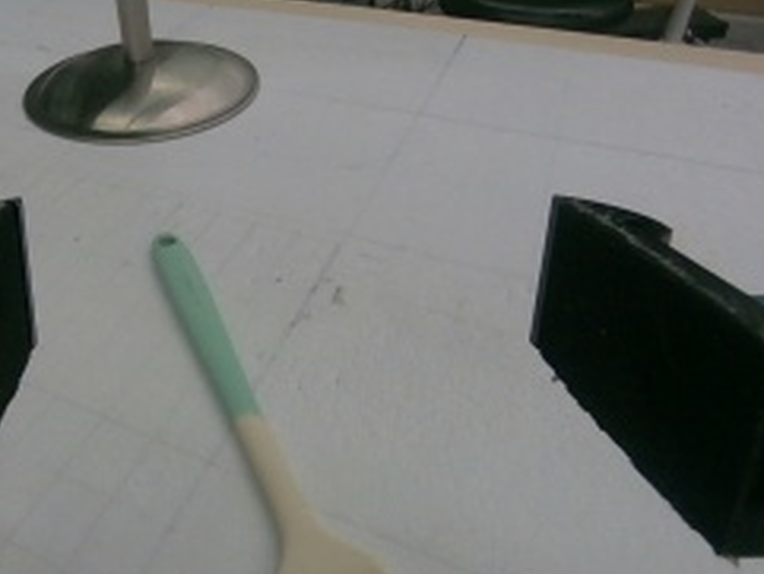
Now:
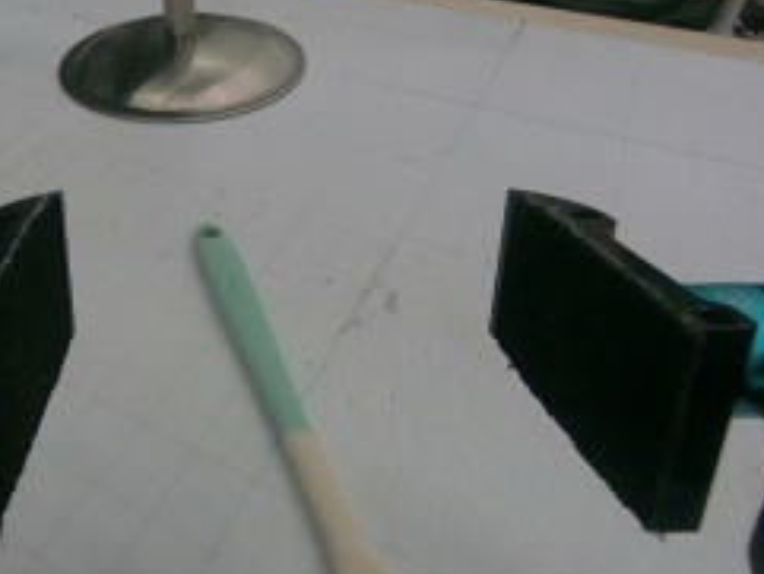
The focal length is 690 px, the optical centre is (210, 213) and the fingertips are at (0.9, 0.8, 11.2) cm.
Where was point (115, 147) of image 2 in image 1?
[78, 168]
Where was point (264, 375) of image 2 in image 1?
[218, 367]
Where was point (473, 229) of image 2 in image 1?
[417, 226]
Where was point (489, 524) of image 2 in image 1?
[426, 487]
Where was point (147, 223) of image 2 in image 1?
[108, 236]
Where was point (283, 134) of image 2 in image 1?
[238, 148]
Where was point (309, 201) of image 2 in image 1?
[261, 208]
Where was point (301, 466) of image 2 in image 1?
[252, 446]
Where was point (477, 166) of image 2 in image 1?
[420, 169]
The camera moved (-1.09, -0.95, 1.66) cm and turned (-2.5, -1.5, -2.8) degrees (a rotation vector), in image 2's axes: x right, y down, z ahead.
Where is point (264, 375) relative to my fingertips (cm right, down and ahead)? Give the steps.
In image 1: (218, 367)
Lens distortion: small
Without the rotation = (218, 367) rotated by (2.5, 1.5, 2.8) degrees = (229, 336)
Disparity in y = 336 - 375 = -39 px
Pixels from centre = 336 - 213 = 123 px
Depth = (focal length × move down - pixels from centre × move ahead) / disparity = (690 × (-0.95) - 123 × 1.66) / (-39) = (-655.5 - 204.18) / (-39) = -859.68 / (-39) = 22.0 cm
Right of the camera = (x - centre x) × depth / focal length = (264 - 210) × 22.0 / 690 = 1.7 cm
Down from the camera = (y - centre y) × depth / focal length = (375 - 213) × 22.0 / 690 = 5.2 cm
From the fingertips = (right, down, depth) - fingertips = (1.7, 5.2, 22.0) - (0.9, 0.8, 11.2) = (0.8, 4.4, 10.8) cm
Between the fingers? no
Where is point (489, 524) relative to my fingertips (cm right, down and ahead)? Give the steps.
In image 1: (426, 487)
Lens distortion: small
Without the rotation = (426, 487) rotated by (2.5, 1.5, 2.8) degrees = (429, 465)
Disparity in x = 429 - 489 = -60 px
Pixels from centre = 429 - 210 = 219 px
Depth = (focal length × move right - pixels from centre × move ahead) / disparity = (690 × (-1.09) - 219 × 1.66) / (-60) = (-752.1 - 363.54) / (-60) = -1115.64 / (-60) = 18.6 cm
Right of the camera = (x - centre x) × depth / focal length = (489 - 210) × 18.6 / 690 = 7.5 cm
Down from the camera = (y - centre y) × depth / focal length = (524 - 213) × 18.6 / 690 = 8.4 cm
From the fingertips = (right, down, depth) - fingertips = (7.5, 8.4, 18.6) - (0.9, 0.8, 11.2) = (6.6, 7.6, 7.4) cm
Between the fingers? no
